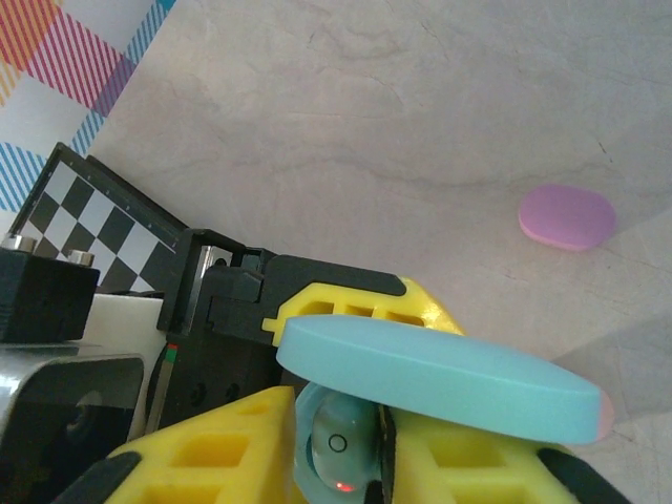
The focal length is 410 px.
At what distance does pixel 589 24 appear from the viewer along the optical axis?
1.055 ft

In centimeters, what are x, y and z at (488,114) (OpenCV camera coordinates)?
(13.0, -11.4, 33.8)

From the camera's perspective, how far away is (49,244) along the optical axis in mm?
458

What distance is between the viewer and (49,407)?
6.8 cm

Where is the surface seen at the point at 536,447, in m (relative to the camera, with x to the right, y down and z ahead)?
(0.032, 0.030, 0.064)

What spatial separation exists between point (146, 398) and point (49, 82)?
552mm

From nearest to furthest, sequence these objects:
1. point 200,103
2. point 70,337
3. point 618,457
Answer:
point 70,337, point 618,457, point 200,103

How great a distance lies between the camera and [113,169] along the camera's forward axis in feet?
1.645

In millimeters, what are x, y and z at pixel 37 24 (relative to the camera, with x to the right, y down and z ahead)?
(-339, -264, 473)

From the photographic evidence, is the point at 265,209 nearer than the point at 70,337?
No

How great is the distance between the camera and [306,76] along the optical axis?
0.417 metres

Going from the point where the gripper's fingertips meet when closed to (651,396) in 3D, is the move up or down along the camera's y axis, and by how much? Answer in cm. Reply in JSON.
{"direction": "down", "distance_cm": 5.7}

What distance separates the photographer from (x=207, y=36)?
0.483 m

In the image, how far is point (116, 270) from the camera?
41.1cm

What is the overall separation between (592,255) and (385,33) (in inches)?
10.62

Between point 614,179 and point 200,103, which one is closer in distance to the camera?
point 614,179

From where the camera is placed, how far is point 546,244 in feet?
0.995

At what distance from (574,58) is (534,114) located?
0.053m

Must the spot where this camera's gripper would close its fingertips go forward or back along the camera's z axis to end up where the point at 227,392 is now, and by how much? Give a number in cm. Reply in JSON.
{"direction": "forward", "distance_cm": 3.9}

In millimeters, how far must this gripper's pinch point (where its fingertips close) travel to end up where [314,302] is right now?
31

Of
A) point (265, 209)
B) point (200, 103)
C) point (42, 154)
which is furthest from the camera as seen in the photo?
point (42, 154)

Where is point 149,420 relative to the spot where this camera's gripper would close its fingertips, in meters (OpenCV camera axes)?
(-0.054, 0.013, 0.026)

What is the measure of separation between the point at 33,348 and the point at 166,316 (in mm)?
52

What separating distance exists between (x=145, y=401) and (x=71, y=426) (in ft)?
0.163

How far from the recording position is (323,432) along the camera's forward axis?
0.088 meters

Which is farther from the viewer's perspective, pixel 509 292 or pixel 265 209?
pixel 265 209

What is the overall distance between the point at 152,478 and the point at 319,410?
41mm
